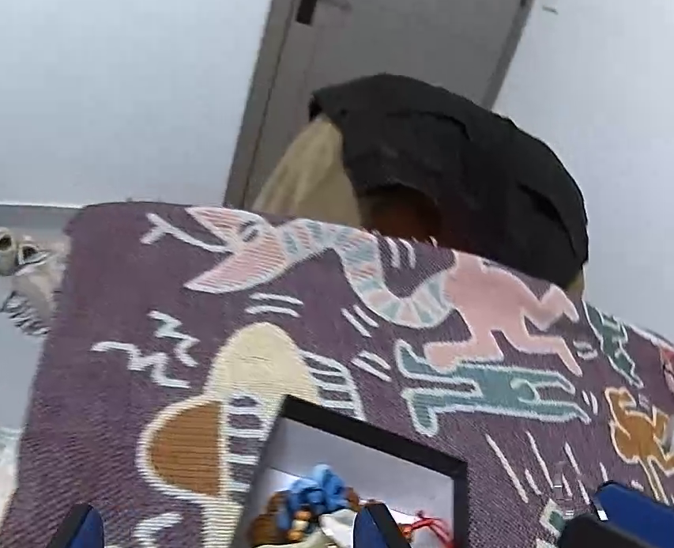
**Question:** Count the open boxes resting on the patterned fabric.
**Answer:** There is one open box on the fabric.

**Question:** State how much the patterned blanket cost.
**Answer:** The photo doesn't show what the blanket cost, so I can't tell.

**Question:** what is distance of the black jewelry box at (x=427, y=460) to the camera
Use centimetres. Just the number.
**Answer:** 23.7

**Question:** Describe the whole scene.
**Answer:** A purple woven cloth with cartoon-like figures in pink, teal, orange and cream covers a surface, and an open dark-rimmed box with a pale interior sits on it, holding a blue scrunched fabric item and other small things. Behind the cloth is a dark, bulky item with some beige beside it, in front of a grey door and pale walls. Dark and blue parts of what seems to be the gripper show along the bottom edge.

